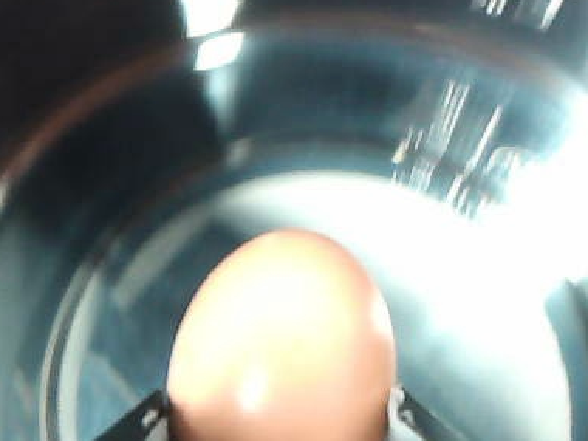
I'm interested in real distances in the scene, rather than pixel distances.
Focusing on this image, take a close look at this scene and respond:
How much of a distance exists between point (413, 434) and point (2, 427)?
0.349 feet

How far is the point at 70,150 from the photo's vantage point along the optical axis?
0.182 meters

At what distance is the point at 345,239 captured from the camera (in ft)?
0.630

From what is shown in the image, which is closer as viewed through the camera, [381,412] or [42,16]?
[381,412]

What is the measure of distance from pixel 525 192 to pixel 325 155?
53mm

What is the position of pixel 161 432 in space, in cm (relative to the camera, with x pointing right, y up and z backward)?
(-2.1, -3.4, -11.0)

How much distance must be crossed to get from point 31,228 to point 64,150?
22 millimetres

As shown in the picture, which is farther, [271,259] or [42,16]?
[42,16]

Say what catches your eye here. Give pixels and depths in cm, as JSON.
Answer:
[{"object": "reddish-brown egg", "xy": [282, 372], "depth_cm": 11.2}]

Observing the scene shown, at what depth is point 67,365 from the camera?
17.8 centimetres

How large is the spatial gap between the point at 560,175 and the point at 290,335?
9.0cm

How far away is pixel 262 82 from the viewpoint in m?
0.184

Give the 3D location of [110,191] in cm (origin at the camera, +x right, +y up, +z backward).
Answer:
(-4.9, 0.8, -18.9)

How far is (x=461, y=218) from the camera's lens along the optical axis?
0.620 feet

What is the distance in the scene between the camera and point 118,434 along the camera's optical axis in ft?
0.347

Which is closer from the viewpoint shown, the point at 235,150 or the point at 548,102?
the point at 548,102

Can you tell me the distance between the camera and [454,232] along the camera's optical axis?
190 mm

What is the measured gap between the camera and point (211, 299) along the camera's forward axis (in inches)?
4.97
